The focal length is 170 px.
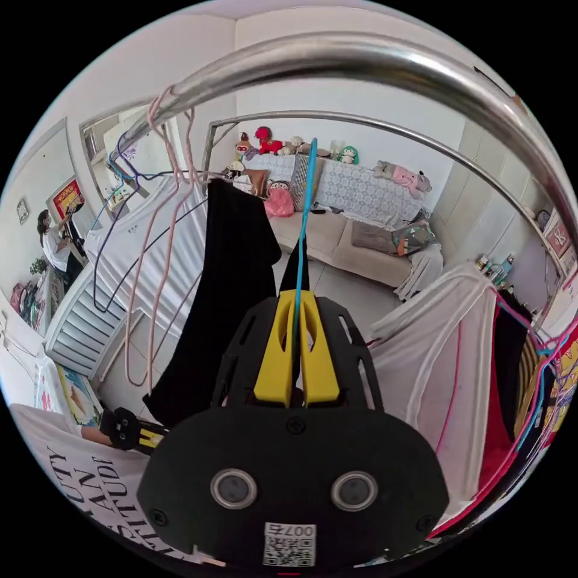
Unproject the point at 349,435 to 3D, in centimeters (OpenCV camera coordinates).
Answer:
(1.9, 4.5, 4.0)

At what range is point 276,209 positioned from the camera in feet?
4.637

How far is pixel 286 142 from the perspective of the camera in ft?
4.566

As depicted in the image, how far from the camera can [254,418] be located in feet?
0.150

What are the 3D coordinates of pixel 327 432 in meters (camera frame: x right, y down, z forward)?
(0.012, 0.044, 0.042)

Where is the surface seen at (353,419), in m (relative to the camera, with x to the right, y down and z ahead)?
(0.021, 0.042, 0.044)

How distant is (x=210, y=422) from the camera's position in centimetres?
4.3

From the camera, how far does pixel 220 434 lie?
0.132 feet

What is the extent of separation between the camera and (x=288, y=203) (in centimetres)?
142.0

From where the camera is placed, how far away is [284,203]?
1410 mm

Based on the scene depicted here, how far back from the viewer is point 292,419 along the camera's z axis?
0.046 m

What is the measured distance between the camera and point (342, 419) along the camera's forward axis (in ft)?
0.146
